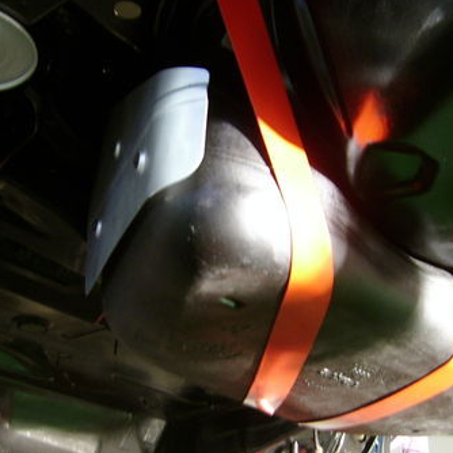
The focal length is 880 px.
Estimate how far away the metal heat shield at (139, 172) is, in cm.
80.7
